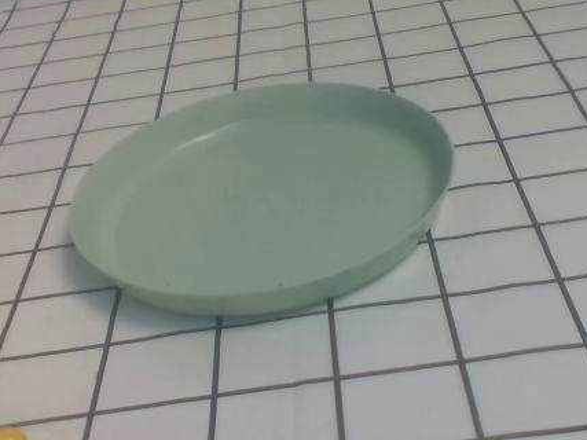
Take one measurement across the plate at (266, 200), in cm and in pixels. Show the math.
Actual span ≈ 18.5 cm
Edges: (71, 226), (450, 174)
Span in pixels = √((450 - 71)² + (226 - 174)²) = 383 px
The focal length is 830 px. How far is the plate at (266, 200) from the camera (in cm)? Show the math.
Depth = focal length · actual span / span in pixels = 830 · 18.5 / 383 = 40.1 cm
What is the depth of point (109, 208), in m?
0.432
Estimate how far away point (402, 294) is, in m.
0.367
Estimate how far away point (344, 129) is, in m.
0.469
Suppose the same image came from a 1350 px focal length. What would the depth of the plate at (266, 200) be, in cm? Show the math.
Depth = focal length · actual span / span in pixels = 1350 · 18.5 / 383 = 65.2 cm
